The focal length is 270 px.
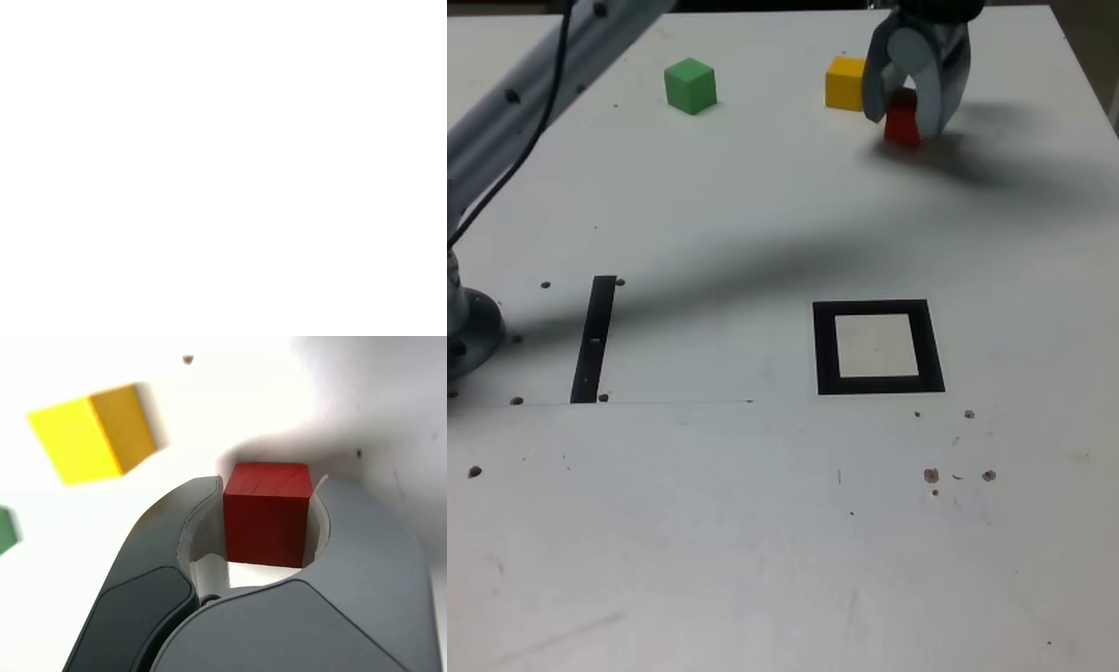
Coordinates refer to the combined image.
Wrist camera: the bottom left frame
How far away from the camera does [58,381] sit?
0.163 metres

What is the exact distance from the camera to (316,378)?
0.130m

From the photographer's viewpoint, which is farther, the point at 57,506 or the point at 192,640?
the point at 57,506

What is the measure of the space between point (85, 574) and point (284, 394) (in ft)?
0.760

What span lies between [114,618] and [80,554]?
20.5 centimetres

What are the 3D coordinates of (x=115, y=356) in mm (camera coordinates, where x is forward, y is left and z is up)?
(147, 58, 81)

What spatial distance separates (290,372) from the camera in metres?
0.132

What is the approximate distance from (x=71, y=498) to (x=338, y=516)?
198 millimetres

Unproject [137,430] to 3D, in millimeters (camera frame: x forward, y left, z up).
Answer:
(151, 47, 41)

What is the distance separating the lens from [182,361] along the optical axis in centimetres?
14.0

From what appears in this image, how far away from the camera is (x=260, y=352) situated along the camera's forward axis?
0.427 feet

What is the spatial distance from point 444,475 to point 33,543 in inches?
12.31

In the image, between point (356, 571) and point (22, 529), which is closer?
point (356, 571)

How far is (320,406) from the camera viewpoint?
136 mm

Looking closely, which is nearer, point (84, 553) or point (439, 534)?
point (439, 534)

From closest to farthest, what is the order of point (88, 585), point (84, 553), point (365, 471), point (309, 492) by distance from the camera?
point (309, 492)
point (365, 471)
point (84, 553)
point (88, 585)

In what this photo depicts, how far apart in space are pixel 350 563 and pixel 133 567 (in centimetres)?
5.7

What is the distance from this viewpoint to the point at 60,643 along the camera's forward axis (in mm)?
340

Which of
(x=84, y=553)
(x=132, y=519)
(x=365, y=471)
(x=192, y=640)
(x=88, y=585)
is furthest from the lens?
(x=88, y=585)

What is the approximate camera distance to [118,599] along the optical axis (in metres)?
0.068

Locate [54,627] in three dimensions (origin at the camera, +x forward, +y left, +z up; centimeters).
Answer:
(32.2, 19.8, -14.7)

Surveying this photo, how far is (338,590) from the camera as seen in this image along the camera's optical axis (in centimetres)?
6.0

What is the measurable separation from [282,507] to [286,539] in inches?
0.59
